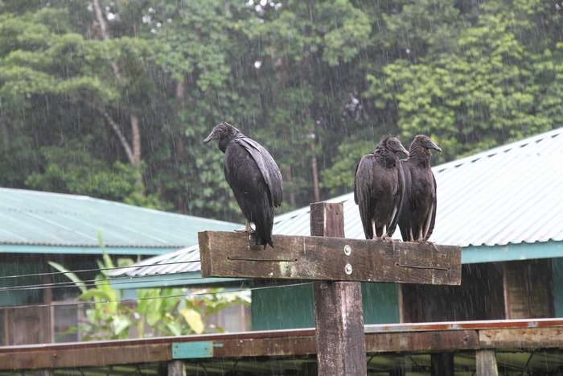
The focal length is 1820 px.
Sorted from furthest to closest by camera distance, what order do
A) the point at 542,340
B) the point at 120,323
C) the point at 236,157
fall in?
the point at 120,323
the point at 542,340
the point at 236,157

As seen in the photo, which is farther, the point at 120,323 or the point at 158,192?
the point at 158,192

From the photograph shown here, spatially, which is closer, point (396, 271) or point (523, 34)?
point (396, 271)

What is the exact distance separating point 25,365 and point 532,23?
38.8m

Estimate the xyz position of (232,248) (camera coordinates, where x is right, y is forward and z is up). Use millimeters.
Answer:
(-226, 8422, -280)

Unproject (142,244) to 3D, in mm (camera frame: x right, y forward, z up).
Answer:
(-2195, 28733, -891)

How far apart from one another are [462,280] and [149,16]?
39508 mm

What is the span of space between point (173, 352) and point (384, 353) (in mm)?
2505

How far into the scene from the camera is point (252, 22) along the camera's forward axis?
56.4 m

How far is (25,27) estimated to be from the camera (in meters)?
54.5

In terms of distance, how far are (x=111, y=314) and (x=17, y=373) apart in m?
9.32

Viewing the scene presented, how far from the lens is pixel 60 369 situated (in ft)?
59.6

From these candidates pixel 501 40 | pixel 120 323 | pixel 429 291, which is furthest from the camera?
pixel 501 40

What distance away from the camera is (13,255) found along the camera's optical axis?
27.3 metres

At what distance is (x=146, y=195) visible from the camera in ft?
194

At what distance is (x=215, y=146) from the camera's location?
5617 cm

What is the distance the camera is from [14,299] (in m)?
27.8

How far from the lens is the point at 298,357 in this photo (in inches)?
680

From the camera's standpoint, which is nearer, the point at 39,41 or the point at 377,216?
the point at 377,216

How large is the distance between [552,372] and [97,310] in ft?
40.8

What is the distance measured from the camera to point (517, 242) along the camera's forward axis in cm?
1650

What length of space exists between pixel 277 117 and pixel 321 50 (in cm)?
337

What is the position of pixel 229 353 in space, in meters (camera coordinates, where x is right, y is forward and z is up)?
(-0.41, 14.46, -1.32)
